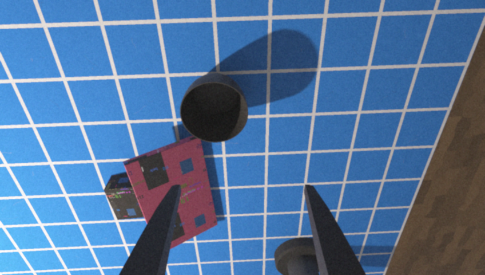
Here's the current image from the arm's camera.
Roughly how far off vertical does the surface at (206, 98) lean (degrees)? 90
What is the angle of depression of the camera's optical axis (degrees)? 57
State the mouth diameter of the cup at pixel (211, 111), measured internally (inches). 3
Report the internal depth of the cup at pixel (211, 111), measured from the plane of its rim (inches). 2
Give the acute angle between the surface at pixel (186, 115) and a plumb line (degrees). 5
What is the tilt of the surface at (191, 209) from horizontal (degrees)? 29
